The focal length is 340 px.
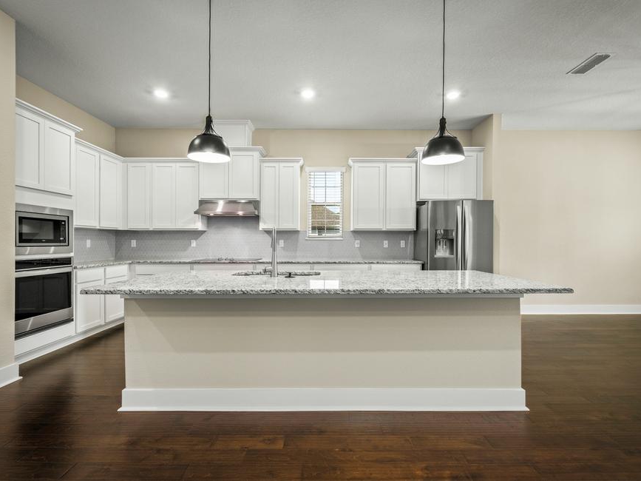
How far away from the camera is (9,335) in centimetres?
281

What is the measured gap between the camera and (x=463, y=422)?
7.35 feet

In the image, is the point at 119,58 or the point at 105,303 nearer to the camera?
the point at 119,58

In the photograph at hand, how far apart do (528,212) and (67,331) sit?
674cm

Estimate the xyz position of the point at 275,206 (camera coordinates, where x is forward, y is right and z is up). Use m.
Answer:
(5.25, -0.71, 0.53)

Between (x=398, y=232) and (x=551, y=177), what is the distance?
8.91 feet

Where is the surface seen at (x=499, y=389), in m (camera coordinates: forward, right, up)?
(2.42, 1.27, -1.06)

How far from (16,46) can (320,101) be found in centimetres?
323

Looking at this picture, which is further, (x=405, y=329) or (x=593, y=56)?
(x=593, y=56)

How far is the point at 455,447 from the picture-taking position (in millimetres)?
1983

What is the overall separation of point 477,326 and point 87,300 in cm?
425

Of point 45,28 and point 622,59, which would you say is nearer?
point 45,28

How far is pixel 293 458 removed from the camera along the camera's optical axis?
6.11ft

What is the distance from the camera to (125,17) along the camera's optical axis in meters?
2.82

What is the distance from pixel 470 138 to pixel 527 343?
11.1 feet

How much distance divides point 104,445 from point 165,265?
3260 mm

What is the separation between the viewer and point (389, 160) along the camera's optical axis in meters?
5.29

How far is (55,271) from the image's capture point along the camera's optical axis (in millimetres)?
3426

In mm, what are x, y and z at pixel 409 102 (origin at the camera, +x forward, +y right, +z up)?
(4536, 1198, 1853)

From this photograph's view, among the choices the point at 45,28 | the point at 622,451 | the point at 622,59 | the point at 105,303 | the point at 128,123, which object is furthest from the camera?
the point at 128,123

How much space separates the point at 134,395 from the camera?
2.35 meters

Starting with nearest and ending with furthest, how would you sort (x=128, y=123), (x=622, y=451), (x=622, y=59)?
(x=622, y=451) < (x=622, y=59) < (x=128, y=123)

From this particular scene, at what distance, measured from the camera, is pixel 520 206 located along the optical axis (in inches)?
222
